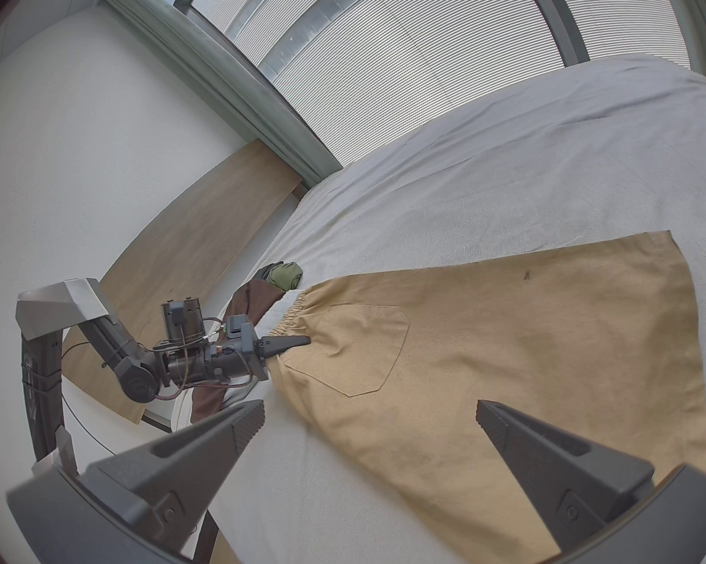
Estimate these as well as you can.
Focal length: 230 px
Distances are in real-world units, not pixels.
<question>Between point column 413, row 122 and point column 469, row 435, what's the distance? Tell me briefly.</question>
<answer>Close to 132.2 cm.</answer>
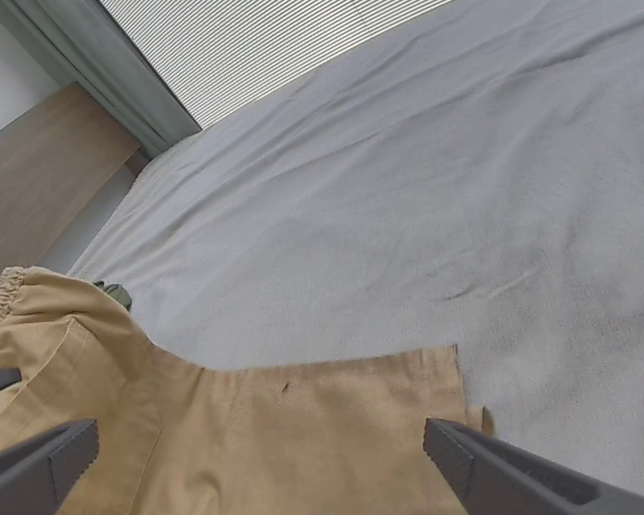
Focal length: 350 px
<question>Between point column 237, row 464 and point column 330, row 375, what's the distance? Tell me briefly.</question>
<answer>Close to 10.1 cm.</answer>
